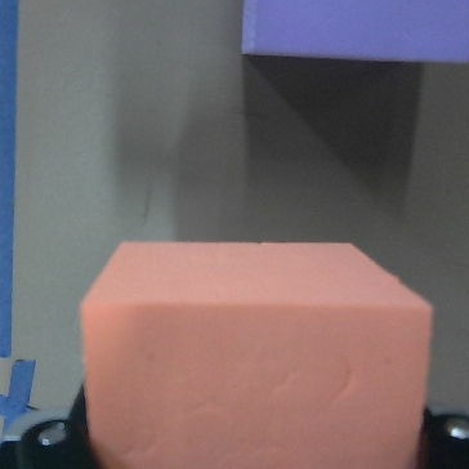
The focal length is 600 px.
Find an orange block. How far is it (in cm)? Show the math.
Pixel: (255, 373)
Opposite edges: (86, 389), (424, 389)
Span in pixels = 424 - 86 = 338 px
Physical span ≈ 5.9 cm
Depth = focal length × physical span / span in pixels = 600 × 5.9 / 338 = 10.5 cm
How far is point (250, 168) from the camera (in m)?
0.24
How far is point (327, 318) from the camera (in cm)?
10.2
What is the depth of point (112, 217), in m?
0.24
